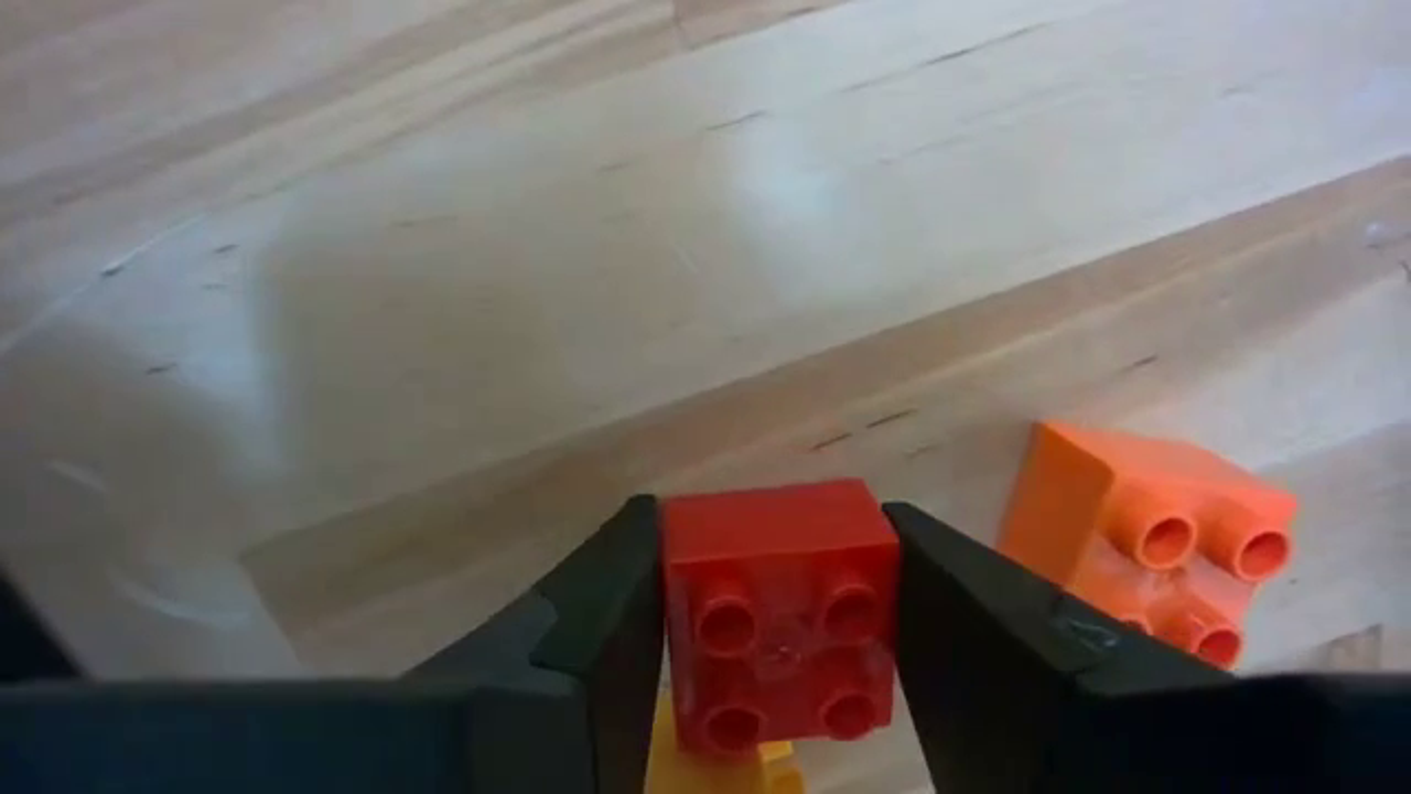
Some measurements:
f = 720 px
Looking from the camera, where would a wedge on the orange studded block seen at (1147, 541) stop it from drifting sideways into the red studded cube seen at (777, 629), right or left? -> left
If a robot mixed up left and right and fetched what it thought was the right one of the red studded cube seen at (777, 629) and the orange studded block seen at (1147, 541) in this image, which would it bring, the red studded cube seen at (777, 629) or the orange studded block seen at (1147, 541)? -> the red studded cube
